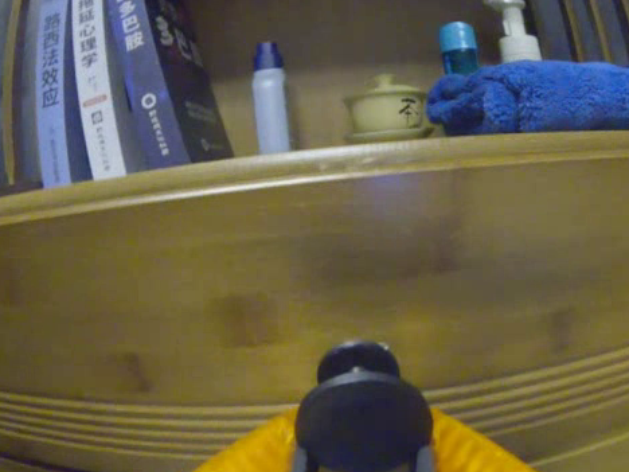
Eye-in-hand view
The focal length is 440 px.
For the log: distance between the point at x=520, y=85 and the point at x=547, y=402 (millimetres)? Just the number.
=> 170
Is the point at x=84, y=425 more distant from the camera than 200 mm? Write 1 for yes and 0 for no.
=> 0
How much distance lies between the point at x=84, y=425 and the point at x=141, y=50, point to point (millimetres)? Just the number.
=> 323
